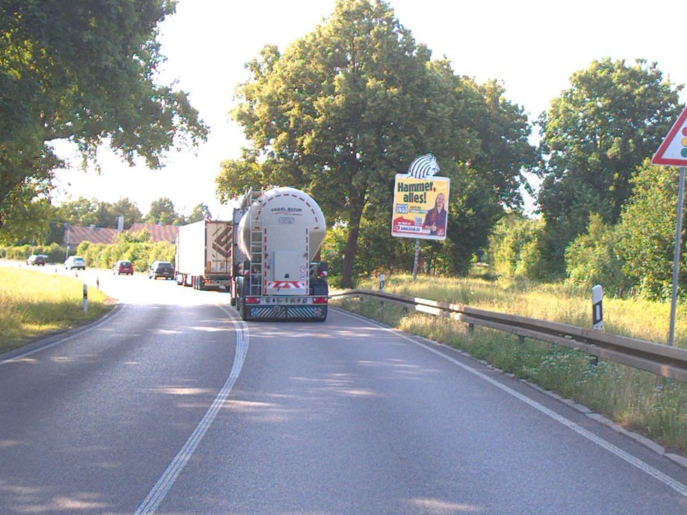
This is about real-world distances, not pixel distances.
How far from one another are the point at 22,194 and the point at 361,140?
620 inches

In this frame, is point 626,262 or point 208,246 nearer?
point 626,262

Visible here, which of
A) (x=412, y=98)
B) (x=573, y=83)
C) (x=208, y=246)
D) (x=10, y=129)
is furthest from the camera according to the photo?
(x=573, y=83)

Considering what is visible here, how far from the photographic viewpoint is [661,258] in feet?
114

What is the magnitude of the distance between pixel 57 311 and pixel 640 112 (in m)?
47.9

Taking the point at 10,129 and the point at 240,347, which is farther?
the point at 10,129

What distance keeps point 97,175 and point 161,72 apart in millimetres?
7968

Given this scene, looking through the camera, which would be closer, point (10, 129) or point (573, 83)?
point (10, 129)

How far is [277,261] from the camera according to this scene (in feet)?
90.5

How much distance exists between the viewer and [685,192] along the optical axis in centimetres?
3454

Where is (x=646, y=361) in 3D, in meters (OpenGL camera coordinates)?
(3.30, -1.08, -10.33)

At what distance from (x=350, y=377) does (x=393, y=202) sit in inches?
1217

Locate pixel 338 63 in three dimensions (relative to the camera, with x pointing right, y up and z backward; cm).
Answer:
(-21, 905, -4696)

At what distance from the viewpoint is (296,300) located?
27.6m

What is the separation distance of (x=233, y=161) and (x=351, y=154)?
7.22 m

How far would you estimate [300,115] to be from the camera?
151 feet

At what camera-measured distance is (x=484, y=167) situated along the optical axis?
2886 inches

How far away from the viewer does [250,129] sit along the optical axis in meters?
49.2

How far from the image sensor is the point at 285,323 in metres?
26.9

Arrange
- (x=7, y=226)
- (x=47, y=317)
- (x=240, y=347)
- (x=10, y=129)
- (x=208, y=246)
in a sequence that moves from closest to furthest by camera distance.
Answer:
(x=240, y=347)
(x=10, y=129)
(x=47, y=317)
(x=7, y=226)
(x=208, y=246)

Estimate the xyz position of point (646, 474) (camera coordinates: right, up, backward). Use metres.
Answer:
(2.32, -1.58, -7.24)

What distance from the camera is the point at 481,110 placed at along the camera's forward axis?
7214 cm

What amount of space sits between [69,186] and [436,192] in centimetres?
1608
